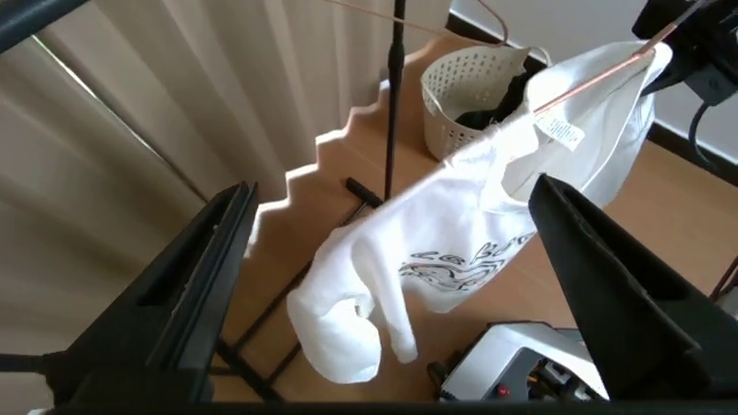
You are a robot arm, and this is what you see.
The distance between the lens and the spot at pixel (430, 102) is 129 centimetres.
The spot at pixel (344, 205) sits 146 centimetres from the camera.
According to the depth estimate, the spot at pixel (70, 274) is 84 centimetres from the camera.
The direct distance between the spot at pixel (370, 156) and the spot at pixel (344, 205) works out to 25 centimetres.
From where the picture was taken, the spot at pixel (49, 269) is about 78 centimetres away.
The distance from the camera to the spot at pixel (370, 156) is 155 centimetres.
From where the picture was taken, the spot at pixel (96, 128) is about 69 centimetres away.
